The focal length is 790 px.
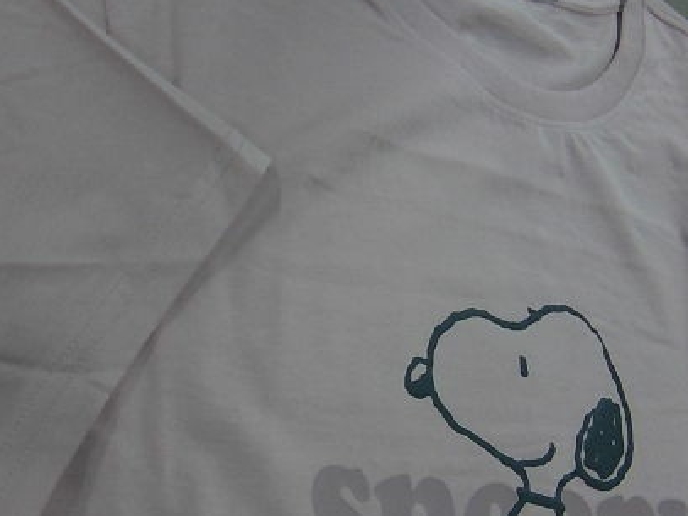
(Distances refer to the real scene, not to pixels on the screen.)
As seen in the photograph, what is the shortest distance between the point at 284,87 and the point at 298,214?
0.172 feet

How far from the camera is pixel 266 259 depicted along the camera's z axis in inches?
11.37

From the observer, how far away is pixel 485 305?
1.107 ft

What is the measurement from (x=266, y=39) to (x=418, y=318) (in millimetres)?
126

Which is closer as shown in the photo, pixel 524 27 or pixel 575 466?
pixel 575 466

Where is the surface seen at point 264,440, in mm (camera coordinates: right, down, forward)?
(-27, 63, 267)

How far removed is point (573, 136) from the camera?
0.395 m

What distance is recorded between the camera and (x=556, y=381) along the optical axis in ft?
1.136

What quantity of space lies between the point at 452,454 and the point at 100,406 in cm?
13.9

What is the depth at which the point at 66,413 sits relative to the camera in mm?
234

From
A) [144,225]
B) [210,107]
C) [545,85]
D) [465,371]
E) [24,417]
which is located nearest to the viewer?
[24,417]

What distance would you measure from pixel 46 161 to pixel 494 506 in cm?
21.1

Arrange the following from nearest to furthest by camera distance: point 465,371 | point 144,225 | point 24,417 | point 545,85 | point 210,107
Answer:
point 24,417 < point 144,225 < point 210,107 < point 465,371 < point 545,85

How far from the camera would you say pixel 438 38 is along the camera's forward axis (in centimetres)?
36.6

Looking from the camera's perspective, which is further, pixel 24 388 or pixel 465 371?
pixel 465 371

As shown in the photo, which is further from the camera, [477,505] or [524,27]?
[524,27]

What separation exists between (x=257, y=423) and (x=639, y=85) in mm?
287

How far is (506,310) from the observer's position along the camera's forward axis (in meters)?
0.342

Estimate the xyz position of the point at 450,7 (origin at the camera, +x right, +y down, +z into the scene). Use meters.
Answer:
(0.048, -0.114, 0.375)

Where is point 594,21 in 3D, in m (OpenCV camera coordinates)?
(0.128, -0.121, 0.428)

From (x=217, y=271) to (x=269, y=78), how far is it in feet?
0.276

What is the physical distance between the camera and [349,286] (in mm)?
304

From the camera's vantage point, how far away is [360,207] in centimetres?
31.8
